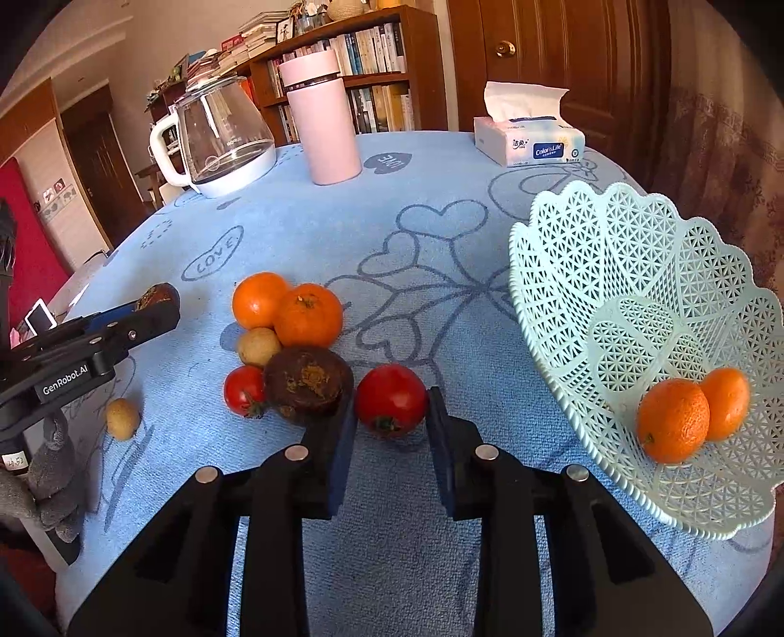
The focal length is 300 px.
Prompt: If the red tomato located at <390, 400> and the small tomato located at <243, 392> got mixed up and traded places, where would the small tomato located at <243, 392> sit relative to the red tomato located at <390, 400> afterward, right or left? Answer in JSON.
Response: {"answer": "right"}

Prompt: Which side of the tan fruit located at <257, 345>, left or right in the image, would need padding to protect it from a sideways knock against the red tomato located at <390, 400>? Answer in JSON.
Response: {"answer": "right"}

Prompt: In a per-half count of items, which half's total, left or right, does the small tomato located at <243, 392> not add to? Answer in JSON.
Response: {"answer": "right"}

